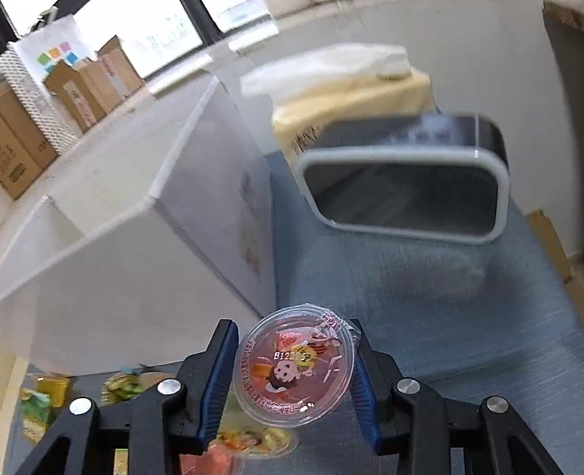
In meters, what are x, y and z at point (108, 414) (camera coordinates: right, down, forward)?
(-0.049, 0.047, 0.062)

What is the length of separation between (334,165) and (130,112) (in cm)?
37.4

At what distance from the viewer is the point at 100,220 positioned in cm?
34.7

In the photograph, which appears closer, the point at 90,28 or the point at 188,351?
the point at 188,351

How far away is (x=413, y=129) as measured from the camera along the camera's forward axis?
16.4 centimetres

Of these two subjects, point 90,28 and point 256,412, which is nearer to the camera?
point 256,412

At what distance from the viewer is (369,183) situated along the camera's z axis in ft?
0.596

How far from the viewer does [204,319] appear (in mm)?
160

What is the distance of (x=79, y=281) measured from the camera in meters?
0.131

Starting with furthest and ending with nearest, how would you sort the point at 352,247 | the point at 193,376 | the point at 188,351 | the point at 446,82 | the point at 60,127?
the point at 60,127 > the point at 446,82 > the point at 352,247 > the point at 188,351 > the point at 193,376

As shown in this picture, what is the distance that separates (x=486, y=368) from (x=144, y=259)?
0.569ft

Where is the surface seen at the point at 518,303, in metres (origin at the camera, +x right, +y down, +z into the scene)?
(0.128, 0.035, 0.136)

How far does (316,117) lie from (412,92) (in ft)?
0.252

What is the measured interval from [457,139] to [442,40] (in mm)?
290

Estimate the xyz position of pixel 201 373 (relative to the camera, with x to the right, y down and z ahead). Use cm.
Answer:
(-2.6, 4.0, 8.0)

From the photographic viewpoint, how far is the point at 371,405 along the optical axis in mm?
69

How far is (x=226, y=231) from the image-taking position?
0.540ft

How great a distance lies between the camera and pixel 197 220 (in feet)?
0.446

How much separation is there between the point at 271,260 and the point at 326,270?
43 mm

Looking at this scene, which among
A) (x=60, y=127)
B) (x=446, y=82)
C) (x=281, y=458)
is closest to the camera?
(x=281, y=458)

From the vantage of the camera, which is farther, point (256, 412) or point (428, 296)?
point (428, 296)

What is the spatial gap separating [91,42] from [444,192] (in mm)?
1123

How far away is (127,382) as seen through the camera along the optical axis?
0.163 metres
